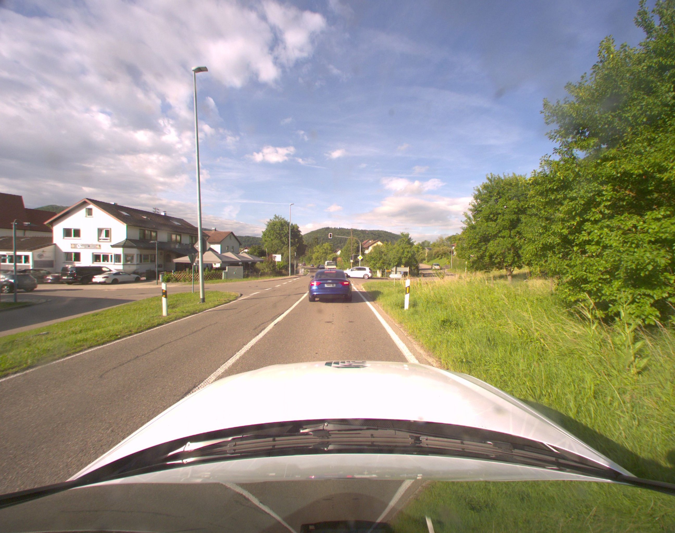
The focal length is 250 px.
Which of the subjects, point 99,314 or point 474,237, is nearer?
point 99,314

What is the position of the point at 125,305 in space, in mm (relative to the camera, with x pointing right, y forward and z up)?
(-11442, 13324, -2124)

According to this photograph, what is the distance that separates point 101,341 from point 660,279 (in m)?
11.2

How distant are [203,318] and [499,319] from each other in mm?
8153

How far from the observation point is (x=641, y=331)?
178 inches

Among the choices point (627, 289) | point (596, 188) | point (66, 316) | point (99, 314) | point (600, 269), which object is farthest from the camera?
point (66, 316)

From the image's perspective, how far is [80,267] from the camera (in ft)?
106

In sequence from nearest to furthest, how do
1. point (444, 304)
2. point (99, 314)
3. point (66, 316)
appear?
point (444, 304) < point (99, 314) < point (66, 316)

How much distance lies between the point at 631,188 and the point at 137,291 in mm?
28706

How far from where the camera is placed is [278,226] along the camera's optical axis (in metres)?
79.1

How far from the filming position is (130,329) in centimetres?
627

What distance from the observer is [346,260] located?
64.3 metres

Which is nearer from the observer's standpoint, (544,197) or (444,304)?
(544,197)

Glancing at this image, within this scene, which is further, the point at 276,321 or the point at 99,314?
the point at 99,314

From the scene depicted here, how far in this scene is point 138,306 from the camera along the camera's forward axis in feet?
42.5

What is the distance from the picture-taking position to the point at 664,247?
428 cm

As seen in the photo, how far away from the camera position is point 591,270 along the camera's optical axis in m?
4.56

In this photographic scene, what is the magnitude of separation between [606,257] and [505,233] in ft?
44.1

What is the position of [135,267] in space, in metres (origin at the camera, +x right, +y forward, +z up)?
(-25.90, 31.55, -0.29)

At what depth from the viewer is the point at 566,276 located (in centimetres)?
478

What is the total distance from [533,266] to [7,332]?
18437 millimetres

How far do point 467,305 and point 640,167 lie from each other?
431cm

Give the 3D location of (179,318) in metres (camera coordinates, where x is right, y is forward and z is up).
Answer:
(-5.08, 7.86, -1.63)
